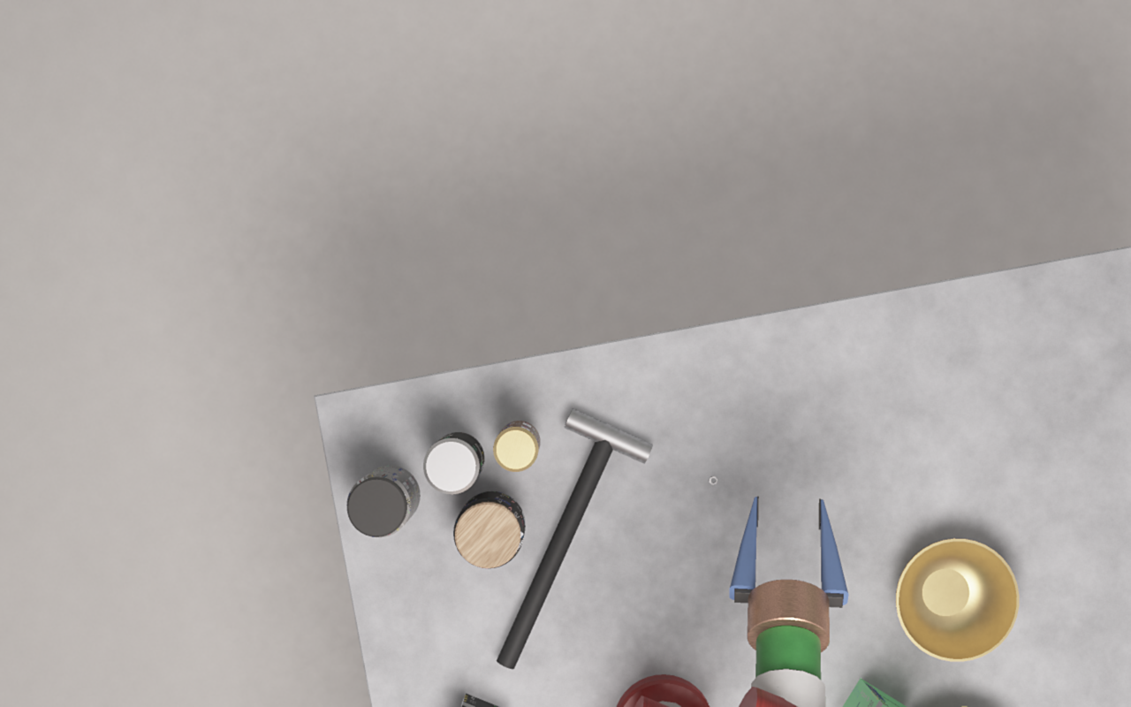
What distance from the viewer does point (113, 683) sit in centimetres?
273.9

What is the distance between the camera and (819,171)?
107.46 inches

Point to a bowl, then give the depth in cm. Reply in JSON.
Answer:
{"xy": [957, 600], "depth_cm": 181.6}

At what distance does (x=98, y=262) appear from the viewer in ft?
8.96

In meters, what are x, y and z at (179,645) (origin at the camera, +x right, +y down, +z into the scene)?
(-0.730, 0.553, 2.739)

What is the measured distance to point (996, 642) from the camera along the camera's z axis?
5.790ft

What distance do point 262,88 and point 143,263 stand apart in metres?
0.40

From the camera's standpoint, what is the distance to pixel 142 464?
273.5 centimetres

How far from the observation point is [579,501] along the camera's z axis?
5.883ft

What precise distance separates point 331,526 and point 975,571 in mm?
1332

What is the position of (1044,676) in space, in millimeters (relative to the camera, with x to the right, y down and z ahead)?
(603, 407, 1820)

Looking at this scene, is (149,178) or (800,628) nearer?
(800,628)

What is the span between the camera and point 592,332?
2733mm

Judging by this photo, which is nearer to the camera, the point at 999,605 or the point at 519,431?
the point at 519,431

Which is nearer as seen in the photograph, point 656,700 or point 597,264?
point 656,700

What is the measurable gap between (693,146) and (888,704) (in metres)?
1.30

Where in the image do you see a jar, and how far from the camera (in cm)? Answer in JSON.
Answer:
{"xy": [383, 501], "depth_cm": 167.8}

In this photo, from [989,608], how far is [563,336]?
3.700 ft

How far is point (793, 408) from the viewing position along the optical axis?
5.962ft
